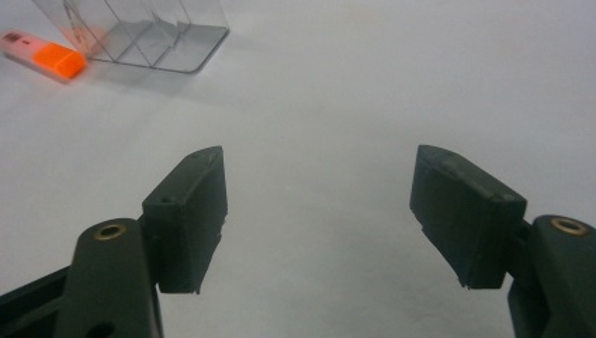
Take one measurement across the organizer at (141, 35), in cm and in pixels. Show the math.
True size: about 13.4 cm
Edges: (65, 36), (224, 36)
Size in pixels = 224 - 65 = 159 px
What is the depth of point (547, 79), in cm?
17.5
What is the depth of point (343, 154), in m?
0.169
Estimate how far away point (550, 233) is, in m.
0.061
